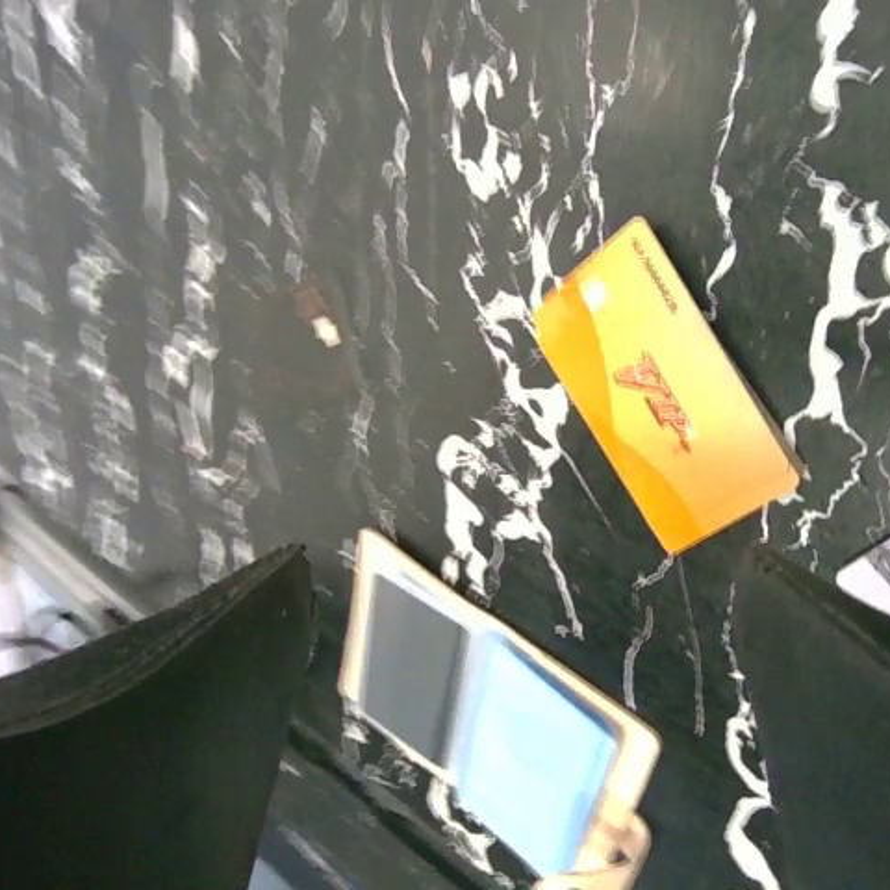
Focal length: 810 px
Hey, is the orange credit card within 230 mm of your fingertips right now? yes
